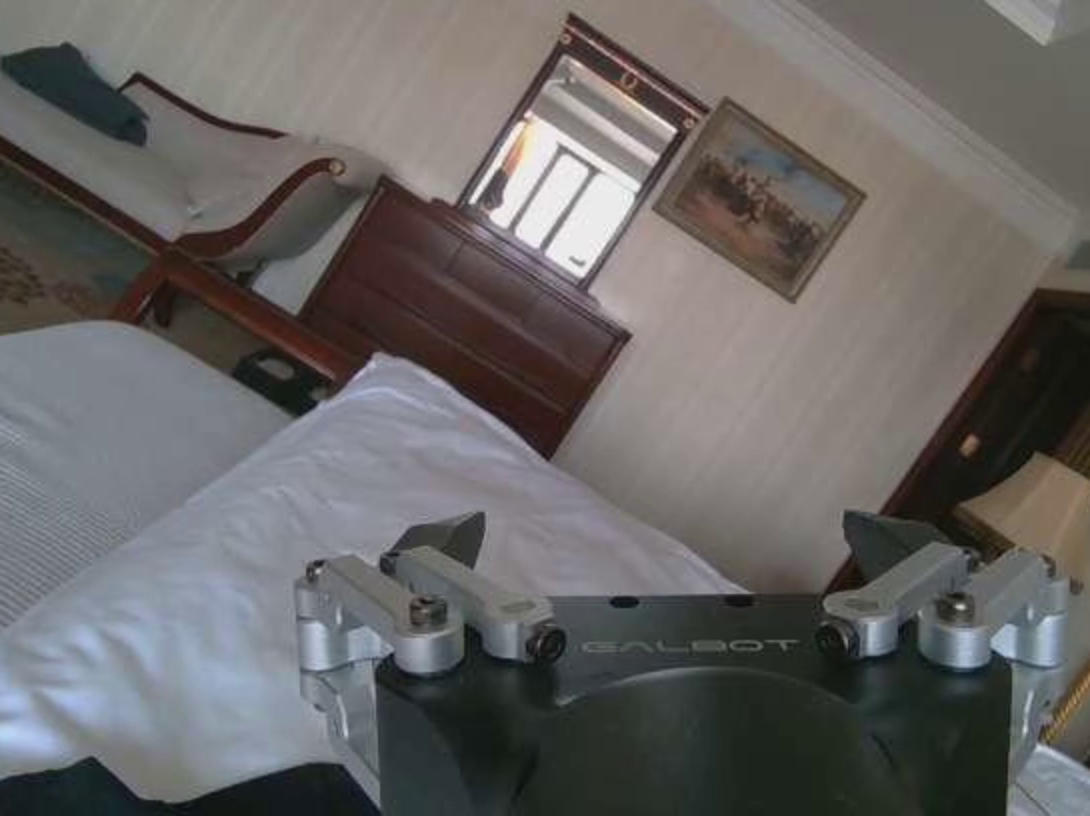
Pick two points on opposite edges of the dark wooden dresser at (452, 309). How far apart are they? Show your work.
Real span ≈ 110.6 cm
Opposite edges: (344, 245), (590, 391)
Span in pixels = √((590 − 344)² + (391 − 245)²) = 286 px
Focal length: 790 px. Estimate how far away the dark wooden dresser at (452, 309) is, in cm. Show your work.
Depth = focal length × real span ÷ span in pixels = 790 × 110.6 ÷ 286 = 305.5 cm
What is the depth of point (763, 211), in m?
3.576
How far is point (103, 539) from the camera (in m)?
0.922
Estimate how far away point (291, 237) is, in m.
3.055
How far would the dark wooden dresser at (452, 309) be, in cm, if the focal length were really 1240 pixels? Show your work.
Depth = focal length × real span ÷ span in pixels = 1240 × 110.6 ÷ 286 = 479.5 cm
